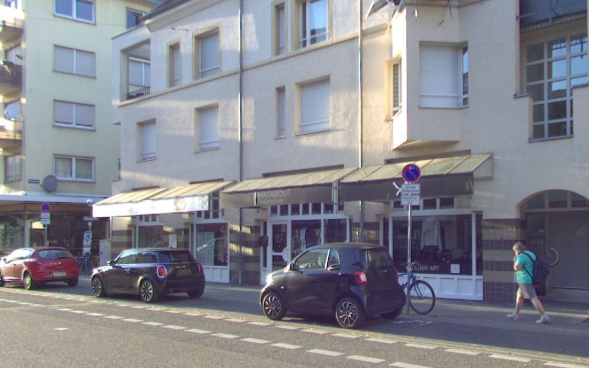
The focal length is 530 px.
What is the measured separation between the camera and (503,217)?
41.1 feet

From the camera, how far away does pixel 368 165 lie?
15287mm

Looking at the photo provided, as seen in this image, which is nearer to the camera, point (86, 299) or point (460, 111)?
point (460, 111)

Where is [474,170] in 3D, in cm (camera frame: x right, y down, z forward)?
(405, -29, 1185)

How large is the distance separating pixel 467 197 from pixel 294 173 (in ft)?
20.6

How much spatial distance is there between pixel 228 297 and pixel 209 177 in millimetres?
5740

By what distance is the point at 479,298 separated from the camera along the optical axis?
13.0 m

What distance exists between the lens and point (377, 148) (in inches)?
595

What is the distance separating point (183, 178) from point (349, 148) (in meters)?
7.97

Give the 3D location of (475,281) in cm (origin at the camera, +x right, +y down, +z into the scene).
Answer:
(458, 238, 1308)

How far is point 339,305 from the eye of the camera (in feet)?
32.0

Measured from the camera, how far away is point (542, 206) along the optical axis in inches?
572

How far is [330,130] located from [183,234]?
7.79 m

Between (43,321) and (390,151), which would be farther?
(390,151)

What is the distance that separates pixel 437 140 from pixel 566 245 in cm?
408

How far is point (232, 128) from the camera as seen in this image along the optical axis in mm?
19344

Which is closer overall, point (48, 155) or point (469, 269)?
point (469, 269)

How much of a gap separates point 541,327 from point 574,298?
3.99 m

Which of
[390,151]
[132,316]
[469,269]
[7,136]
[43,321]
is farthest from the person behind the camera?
[7,136]

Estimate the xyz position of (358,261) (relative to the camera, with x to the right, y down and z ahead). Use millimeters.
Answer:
(1191, 1386, 9740)

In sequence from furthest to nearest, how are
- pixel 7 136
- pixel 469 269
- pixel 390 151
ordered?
pixel 7 136, pixel 390 151, pixel 469 269

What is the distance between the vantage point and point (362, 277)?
31.6ft

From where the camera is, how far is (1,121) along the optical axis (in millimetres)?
33265
